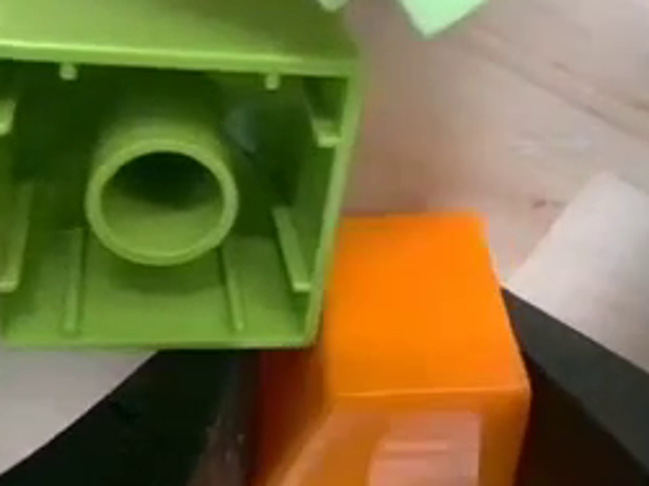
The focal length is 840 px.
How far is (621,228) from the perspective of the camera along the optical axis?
0.117 meters

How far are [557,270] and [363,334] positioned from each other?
42 mm

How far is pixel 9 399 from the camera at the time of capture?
0.369ft

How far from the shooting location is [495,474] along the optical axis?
88 millimetres

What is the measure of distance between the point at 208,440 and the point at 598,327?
7.6 centimetres

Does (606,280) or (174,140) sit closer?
(174,140)

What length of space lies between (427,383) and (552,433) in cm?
1.2

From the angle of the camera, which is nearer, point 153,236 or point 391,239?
point 153,236

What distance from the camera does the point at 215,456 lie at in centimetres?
7.2

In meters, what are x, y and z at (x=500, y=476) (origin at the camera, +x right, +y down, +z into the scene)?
(0.018, 0.024, 0.089)

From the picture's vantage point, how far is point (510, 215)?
4.39 inches

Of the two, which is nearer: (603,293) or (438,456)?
(438,456)

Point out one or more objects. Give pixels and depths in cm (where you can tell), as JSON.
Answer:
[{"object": "orange brick", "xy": [378, 389], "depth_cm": 8.3}, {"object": "lime brick", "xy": [164, 156]}]

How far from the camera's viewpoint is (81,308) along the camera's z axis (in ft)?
0.269

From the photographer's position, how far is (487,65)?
0.322 ft

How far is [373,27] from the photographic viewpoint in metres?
0.093

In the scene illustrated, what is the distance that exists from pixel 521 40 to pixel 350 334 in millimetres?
40

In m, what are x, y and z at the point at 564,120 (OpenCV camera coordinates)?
(0.030, -0.015, 0.105)
